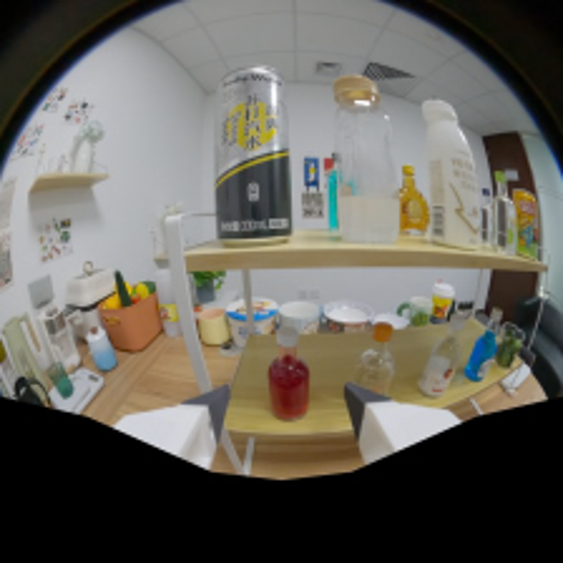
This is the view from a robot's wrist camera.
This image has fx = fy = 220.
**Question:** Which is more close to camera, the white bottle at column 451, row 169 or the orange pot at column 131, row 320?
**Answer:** the white bottle

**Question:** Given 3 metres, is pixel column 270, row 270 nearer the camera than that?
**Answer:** yes

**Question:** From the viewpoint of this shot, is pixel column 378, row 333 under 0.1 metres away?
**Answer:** no

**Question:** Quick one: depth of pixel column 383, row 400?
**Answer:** 0.090 metres

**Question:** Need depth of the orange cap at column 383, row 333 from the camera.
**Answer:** 0.170 metres

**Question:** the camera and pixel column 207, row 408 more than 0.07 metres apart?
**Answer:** yes

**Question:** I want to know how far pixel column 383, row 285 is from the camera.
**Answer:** 2.005 metres

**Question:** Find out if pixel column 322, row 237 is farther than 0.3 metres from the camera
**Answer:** no

